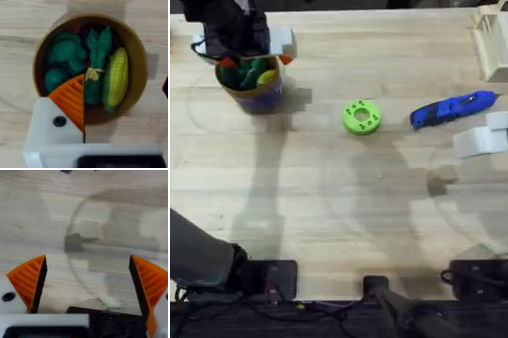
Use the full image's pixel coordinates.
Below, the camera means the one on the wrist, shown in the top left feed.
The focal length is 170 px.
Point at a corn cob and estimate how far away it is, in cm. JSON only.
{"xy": [116, 76], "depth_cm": 24.2}
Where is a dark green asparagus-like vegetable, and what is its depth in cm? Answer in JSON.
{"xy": [96, 60], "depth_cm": 24.1}
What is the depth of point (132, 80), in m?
0.251
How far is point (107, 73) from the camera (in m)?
0.247
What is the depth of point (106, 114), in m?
0.252
